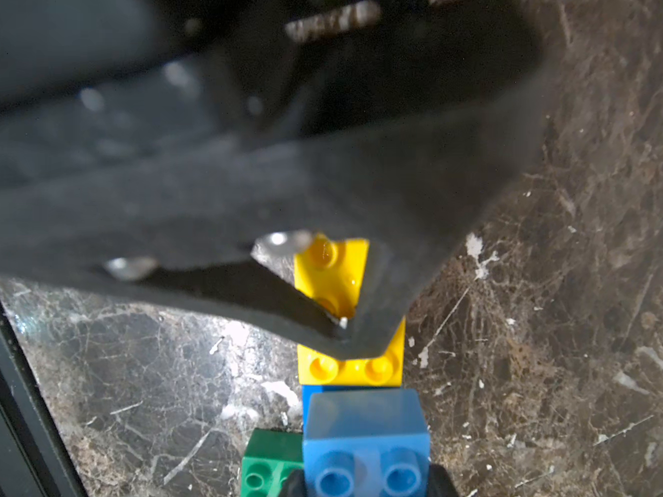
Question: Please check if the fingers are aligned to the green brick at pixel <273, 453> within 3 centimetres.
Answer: No.

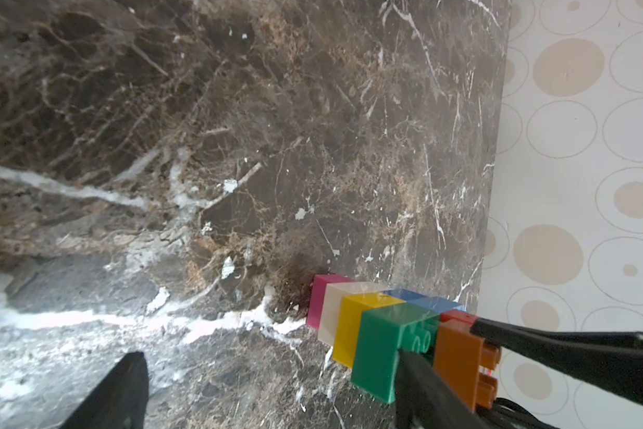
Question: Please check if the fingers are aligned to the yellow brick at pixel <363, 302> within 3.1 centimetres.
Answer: No.

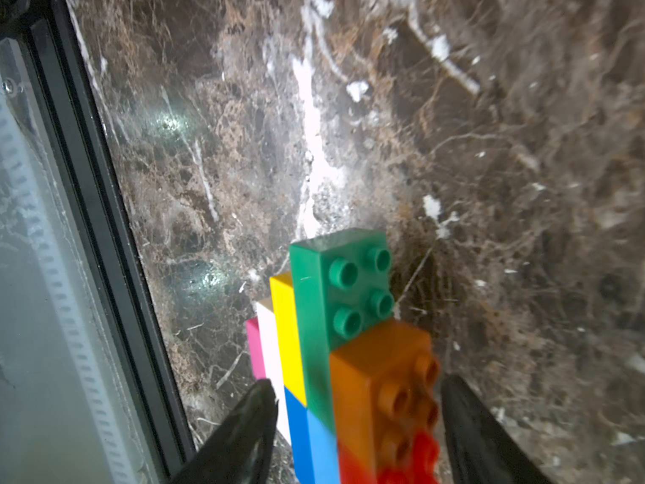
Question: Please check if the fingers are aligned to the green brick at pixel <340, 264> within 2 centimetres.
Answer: No.

